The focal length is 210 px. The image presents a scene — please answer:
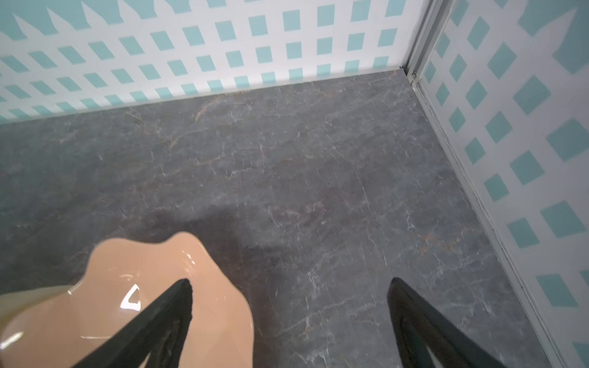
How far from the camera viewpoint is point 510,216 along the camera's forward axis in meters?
0.267

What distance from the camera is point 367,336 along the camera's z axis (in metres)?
0.216

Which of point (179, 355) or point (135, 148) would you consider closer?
point (179, 355)

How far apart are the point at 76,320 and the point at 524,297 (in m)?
0.497

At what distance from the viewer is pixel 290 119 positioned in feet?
1.237

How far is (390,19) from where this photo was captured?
1.216ft

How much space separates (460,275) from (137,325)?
11.90 inches

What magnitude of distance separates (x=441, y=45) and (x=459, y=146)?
17.0 cm

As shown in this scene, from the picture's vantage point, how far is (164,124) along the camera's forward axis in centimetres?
40.3

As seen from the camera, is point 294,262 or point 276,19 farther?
point 276,19

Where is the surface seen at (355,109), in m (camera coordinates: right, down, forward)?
(0.118, -0.113, 0.374)

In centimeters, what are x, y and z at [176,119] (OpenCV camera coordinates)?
(-22.2, -10.4, 40.6)

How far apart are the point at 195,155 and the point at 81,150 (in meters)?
0.236

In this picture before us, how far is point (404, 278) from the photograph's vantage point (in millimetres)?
239

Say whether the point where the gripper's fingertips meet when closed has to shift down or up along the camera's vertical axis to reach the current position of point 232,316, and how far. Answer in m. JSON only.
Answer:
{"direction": "down", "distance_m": 0.078}

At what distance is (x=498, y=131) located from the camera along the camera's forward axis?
0.903 ft

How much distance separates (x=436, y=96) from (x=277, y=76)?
1.037 feet

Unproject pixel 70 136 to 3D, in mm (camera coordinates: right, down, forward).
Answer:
(-442, -74, 415)

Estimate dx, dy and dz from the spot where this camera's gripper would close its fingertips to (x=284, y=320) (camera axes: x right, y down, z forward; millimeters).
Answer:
(-5, 101, 136)

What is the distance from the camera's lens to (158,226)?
300 millimetres

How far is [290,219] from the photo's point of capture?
287 mm

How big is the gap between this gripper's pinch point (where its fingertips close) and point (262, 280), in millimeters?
175

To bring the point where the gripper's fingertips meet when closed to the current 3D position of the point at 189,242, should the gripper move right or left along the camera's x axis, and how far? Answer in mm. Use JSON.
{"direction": "left", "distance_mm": 105}

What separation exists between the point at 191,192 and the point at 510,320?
414 millimetres

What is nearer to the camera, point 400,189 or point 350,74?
point 400,189

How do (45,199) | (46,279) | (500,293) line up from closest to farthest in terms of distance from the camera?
(500,293) < (46,279) < (45,199)

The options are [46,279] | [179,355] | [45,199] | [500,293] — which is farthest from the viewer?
[45,199]
